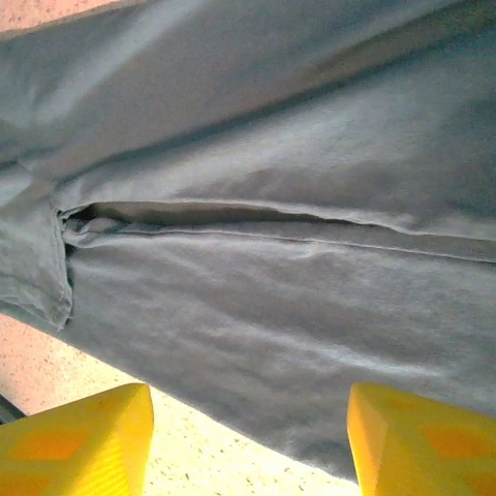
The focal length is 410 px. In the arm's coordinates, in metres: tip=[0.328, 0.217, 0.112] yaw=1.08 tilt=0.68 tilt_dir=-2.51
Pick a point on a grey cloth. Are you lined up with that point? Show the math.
Grey cloth: pixel (264, 238)
Spot straight below the gripper: (388, 297)
Offset right in the image ≈ -0.063 m
Offset up in the image ≈ 0.021 m
Image right, in the arm's axes = (cos(yaw), sin(yaw)) = (cos(1.08), sin(1.08)) = (0.471, 0.882)
Image up, in the arm's axes = (-sin(yaw), cos(yaw)) = (-0.882, 0.471)
Move = offset right × image right + offset up × image up = -0.063 × (0.471, 0.882) + 0.021 × (-0.882, 0.471) = (-0.048, -0.046) m
New position = tip + move = (0.328, 0.217) + (-0.048, -0.046) = (0.280, 0.171) m
Distance to move = √((-0.048)² + (-0.046)²) = 0.066 m
Lined up (within 0.02 m)? 0.066 ≥ 0.02, so no
